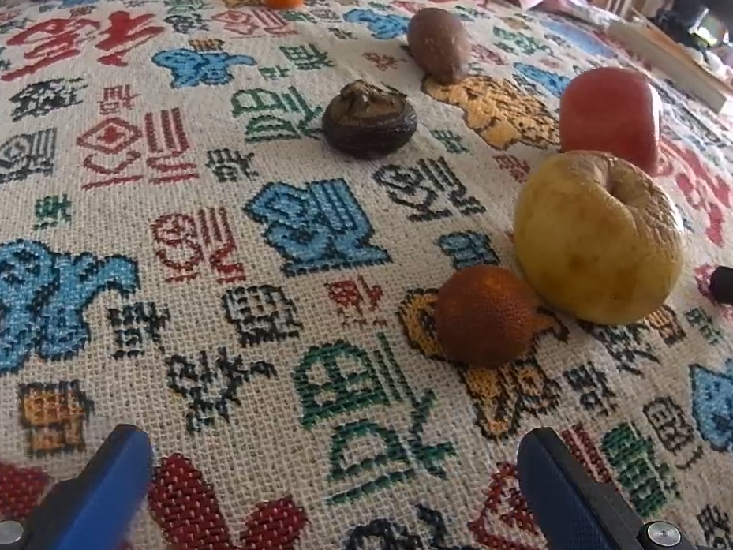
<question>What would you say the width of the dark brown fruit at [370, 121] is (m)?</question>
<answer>Approx. 0.039 metres</answer>
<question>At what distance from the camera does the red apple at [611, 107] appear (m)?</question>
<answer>Approx. 0.193 metres</answer>
